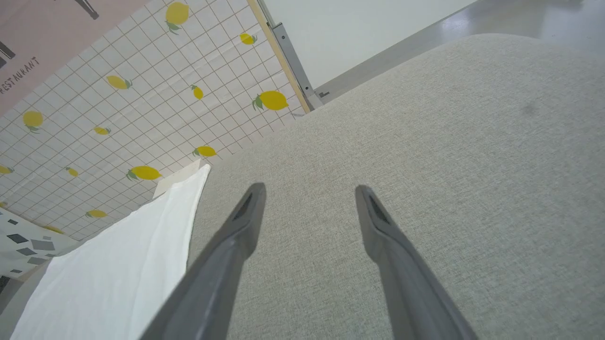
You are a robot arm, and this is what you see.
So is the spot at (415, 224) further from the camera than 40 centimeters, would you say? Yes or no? No.
